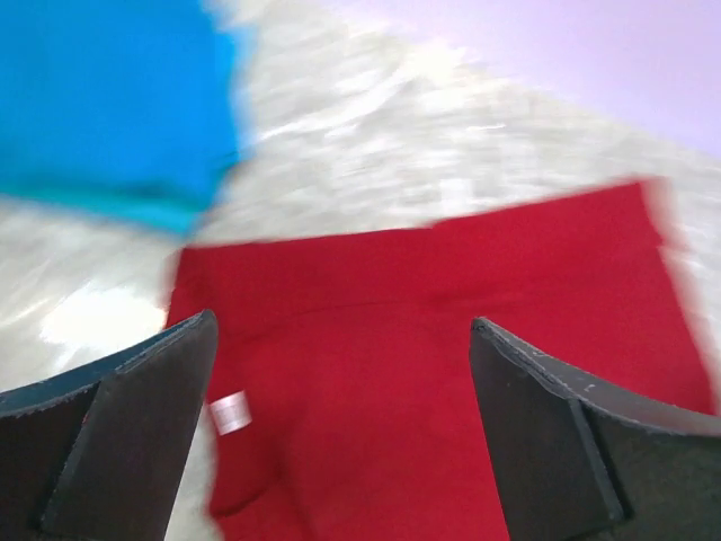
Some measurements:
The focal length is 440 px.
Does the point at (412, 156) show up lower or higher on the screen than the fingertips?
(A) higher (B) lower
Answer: A
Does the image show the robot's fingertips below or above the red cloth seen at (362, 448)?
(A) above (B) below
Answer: A
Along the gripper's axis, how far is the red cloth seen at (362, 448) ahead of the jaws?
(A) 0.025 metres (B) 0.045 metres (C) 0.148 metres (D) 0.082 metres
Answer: B
